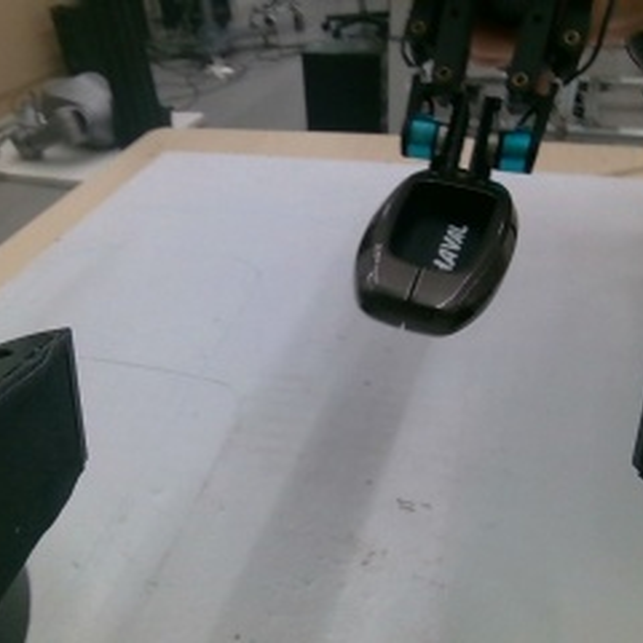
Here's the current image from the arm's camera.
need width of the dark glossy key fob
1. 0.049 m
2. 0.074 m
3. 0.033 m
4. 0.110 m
1
